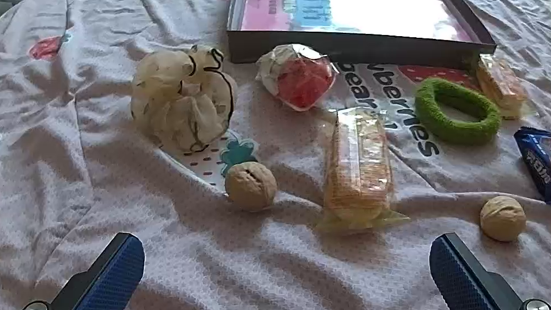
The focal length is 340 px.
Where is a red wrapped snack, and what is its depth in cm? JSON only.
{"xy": [298, 81], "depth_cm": 27.8}
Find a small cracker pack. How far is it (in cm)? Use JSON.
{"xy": [501, 85], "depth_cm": 28.6}
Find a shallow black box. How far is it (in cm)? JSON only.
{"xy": [354, 52], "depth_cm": 32.5}
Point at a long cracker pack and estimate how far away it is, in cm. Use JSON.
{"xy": [358, 168], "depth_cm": 21.8}
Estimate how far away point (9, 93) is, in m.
0.279
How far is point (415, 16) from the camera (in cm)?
40.1
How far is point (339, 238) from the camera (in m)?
0.201
